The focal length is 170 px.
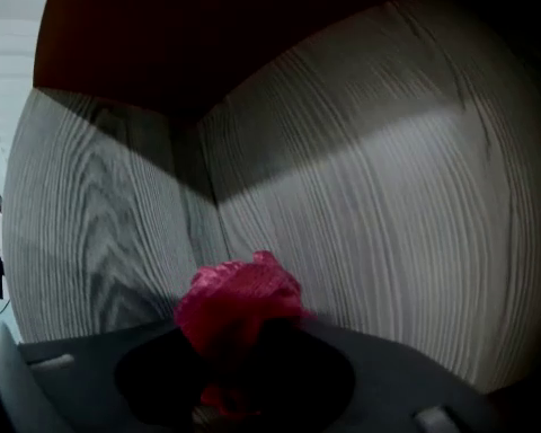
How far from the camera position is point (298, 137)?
10.1cm

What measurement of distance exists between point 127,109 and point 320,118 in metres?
0.13

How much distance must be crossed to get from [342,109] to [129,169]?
12.9 cm

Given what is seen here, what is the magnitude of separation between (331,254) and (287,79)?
0.11 meters

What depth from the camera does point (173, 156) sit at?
0.366 ft

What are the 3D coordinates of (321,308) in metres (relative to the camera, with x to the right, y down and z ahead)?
(0.034, 0.057, 0.099)

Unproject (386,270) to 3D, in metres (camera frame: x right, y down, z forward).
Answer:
(0.062, 0.027, 0.083)

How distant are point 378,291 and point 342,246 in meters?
0.03

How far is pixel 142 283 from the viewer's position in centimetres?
7.1

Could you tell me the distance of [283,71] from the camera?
100mm

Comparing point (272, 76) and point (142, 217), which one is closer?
point (142, 217)

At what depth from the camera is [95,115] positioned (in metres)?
0.06

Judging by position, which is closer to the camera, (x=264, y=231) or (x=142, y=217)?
(x=142, y=217)

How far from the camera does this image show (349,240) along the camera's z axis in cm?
9.1

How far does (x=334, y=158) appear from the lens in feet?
0.30

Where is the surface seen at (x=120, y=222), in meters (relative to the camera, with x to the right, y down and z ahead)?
(-0.078, 0.003, 0.068)

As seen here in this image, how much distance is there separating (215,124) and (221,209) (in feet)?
0.24

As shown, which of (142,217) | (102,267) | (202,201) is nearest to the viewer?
(102,267)

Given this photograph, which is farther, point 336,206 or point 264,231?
point 264,231

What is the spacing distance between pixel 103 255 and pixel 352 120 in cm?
14.7

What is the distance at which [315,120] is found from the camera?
0.312 feet

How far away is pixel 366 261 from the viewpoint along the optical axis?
8.7cm

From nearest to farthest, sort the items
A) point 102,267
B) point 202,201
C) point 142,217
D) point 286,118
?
1. point 102,267
2. point 142,217
3. point 286,118
4. point 202,201
